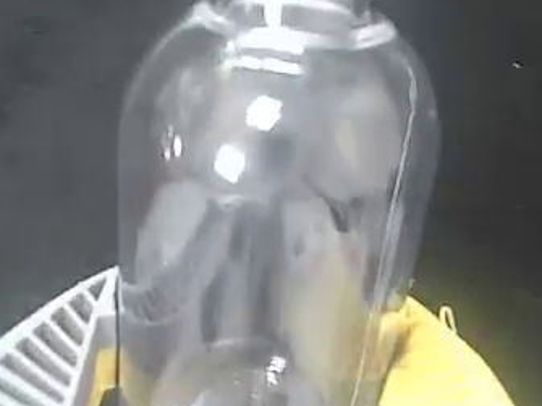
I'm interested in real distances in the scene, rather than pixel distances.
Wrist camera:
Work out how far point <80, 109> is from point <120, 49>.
roughly 1.8 centimeters
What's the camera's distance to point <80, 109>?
roughly 17.8 centimeters
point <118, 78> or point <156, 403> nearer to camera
point <156, 403>
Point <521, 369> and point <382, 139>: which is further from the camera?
point <521, 369>
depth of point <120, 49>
roughly 17.4 centimeters
